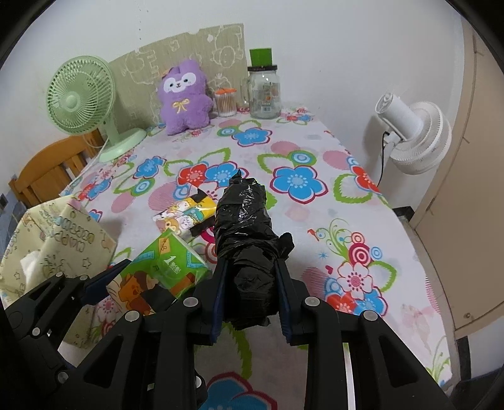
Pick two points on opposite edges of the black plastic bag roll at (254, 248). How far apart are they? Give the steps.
Real span ≈ 5.2 cm
Edges: (216, 253), (293, 243)
Span in pixels = √((293 − 216)² + (253 − 243)²) = 78 px
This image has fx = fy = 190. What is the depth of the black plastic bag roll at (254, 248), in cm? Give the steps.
Depth = focal length × real span ÷ span in pixels = 190 × 5.2 ÷ 78 = 12.7 cm
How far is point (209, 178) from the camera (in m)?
0.291
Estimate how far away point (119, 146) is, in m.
0.420
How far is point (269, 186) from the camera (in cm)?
26.4
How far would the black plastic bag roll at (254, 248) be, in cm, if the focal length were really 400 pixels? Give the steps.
Depth = focal length × real span ÷ span in pixels = 400 × 5.2 ÷ 78 = 26.7 cm
